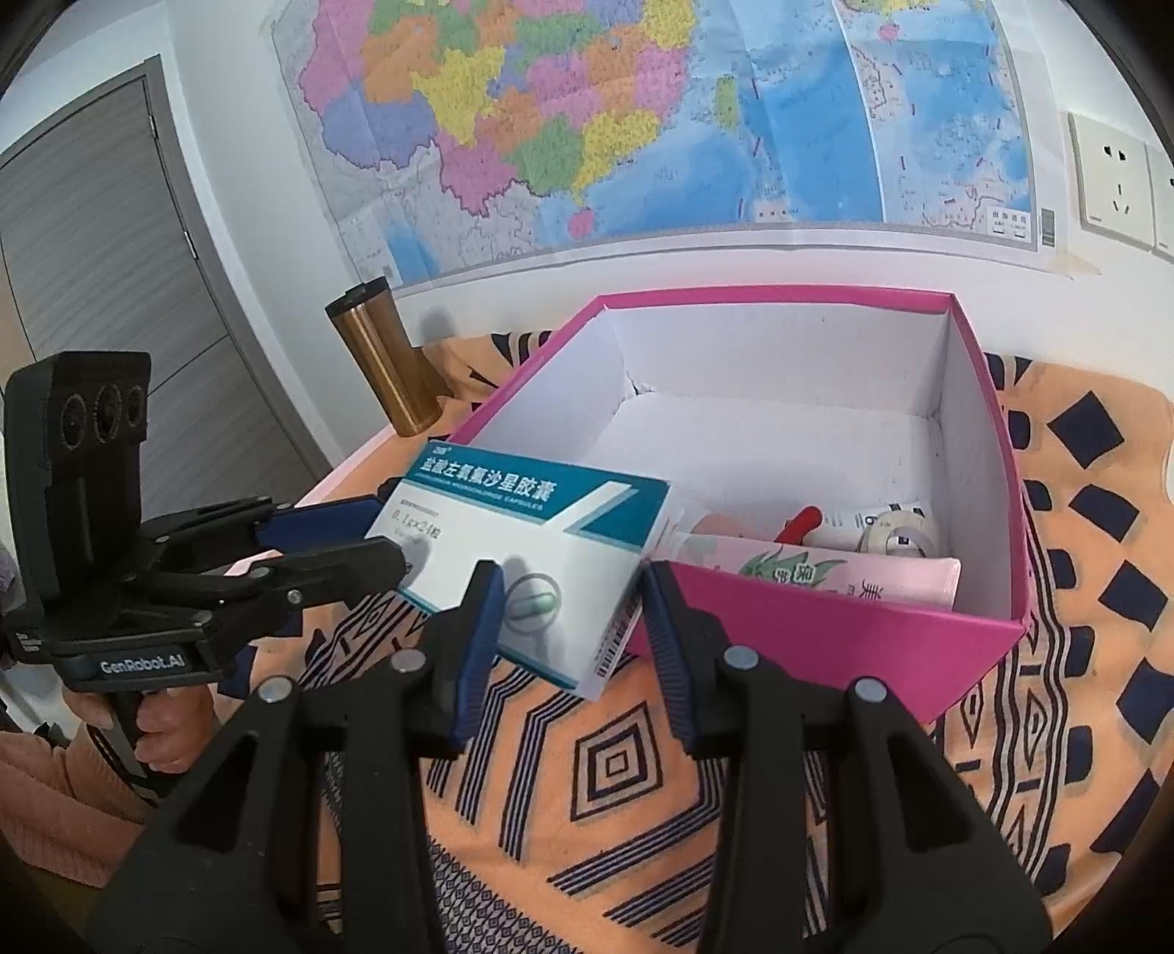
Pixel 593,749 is 0.0 cm above the table.
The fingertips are 12.4 cm off the table.
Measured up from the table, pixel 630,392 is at 2.4 cm.
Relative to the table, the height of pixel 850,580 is 7.3 cm.
